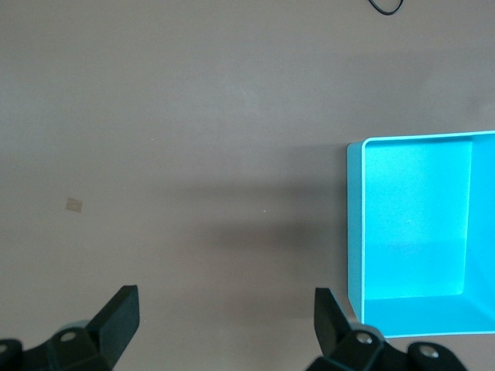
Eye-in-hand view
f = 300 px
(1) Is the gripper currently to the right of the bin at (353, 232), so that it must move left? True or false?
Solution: False
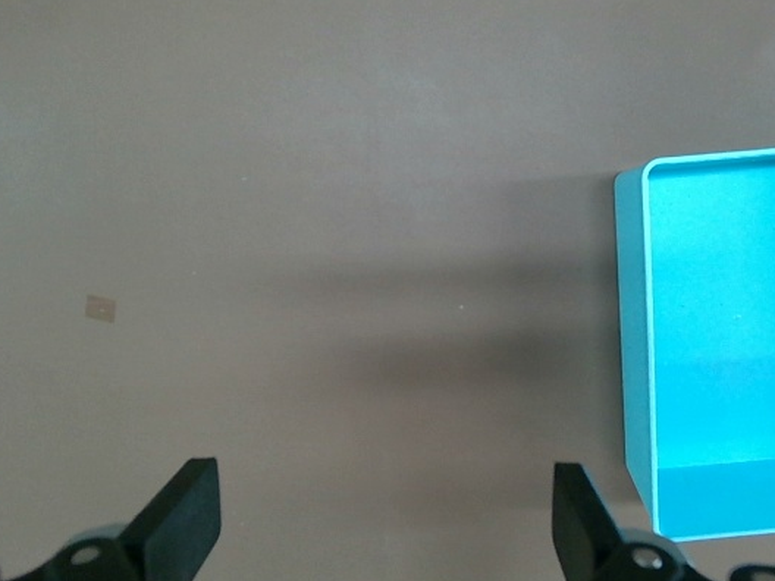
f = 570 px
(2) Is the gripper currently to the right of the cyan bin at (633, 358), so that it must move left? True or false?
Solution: False
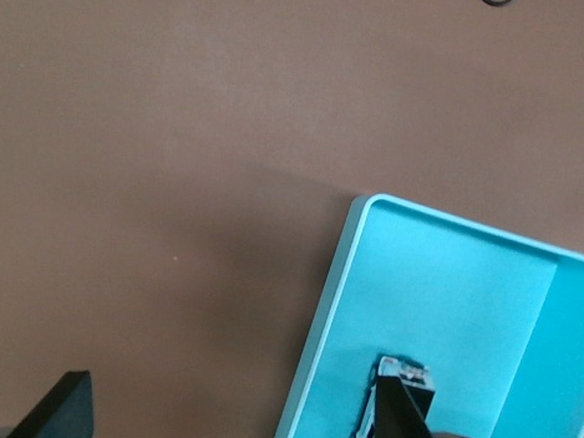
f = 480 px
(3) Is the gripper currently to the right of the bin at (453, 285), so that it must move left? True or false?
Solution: False
